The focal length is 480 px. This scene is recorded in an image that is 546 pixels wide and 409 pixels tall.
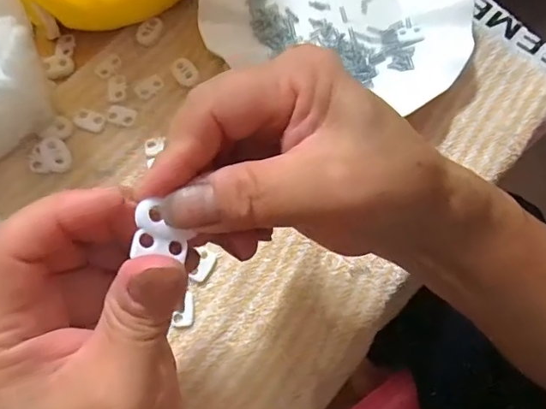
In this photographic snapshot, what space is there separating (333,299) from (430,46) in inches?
7.26

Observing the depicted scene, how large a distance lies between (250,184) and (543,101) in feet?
0.887

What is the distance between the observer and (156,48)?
32.0 cm

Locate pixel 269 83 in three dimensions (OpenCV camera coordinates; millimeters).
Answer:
(-1, -41, 158)

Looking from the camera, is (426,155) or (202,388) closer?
(426,155)

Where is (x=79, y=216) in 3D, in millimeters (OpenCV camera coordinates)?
(-62, 4, 155)

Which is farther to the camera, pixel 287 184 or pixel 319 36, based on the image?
pixel 319 36

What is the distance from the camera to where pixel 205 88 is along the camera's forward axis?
0.154 meters

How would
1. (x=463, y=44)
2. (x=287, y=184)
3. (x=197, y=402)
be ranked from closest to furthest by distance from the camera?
(x=287, y=184) < (x=197, y=402) < (x=463, y=44)

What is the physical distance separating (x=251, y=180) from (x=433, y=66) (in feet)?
0.701

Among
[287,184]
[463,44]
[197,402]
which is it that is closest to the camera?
[287,184]

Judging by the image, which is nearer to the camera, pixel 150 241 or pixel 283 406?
pixel 150 241

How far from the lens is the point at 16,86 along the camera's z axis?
0.806ft

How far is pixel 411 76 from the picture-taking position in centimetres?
31.4

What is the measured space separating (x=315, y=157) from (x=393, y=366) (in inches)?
13.79

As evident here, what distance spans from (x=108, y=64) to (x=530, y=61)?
30.0 centimetres

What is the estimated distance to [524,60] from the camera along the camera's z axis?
341 millimetres

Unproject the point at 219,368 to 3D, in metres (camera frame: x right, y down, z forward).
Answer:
(-0.028, 0.088, 0.264)

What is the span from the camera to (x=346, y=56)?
323mm

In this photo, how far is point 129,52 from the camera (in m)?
0.316

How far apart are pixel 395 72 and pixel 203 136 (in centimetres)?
20.6

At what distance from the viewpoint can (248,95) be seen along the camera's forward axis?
15.6 centimetres

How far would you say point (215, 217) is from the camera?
0.520ft
